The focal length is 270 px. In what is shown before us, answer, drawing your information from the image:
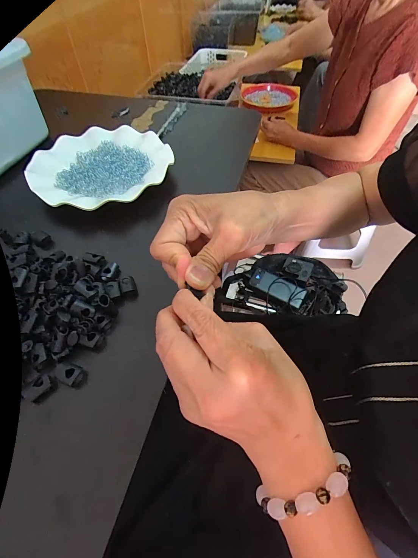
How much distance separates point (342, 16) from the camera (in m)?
0.70

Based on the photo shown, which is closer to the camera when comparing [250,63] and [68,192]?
[68,192]

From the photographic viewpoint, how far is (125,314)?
278mm

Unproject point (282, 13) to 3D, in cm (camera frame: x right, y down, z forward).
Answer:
(47.9, -173.6, 179.1)

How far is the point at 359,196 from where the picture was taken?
0.33 metres

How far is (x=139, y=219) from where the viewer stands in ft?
1.16

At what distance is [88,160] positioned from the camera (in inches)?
15.43

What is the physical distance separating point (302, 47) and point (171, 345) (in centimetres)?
101.8

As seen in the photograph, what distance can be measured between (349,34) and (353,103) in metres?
0.18

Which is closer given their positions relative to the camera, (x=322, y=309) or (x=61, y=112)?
(x=61, y=112)

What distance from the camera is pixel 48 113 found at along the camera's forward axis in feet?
1.61

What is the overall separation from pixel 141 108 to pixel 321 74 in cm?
114.6

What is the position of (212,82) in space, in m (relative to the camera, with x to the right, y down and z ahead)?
(0.012, -0.569, 0.794)

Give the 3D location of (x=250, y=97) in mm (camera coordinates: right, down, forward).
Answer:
(158, -681, 1031)

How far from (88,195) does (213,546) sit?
47.9 cm

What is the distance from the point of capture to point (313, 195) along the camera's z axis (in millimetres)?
278

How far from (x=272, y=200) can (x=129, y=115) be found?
0.42 m

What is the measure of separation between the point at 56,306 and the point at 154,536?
0.34m

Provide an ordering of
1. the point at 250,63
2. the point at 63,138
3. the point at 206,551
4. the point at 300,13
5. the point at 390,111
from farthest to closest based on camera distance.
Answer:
the point at 300,13 → the point at 250,63 → the point at 390,111 → the point at 63,138 → the point at 206,551

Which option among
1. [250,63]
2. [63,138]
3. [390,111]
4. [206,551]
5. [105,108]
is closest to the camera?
[206,551]

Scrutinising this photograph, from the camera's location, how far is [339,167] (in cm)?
82.8

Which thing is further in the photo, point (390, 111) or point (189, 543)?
point (390, 111)

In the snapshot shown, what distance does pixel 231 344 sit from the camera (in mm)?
147
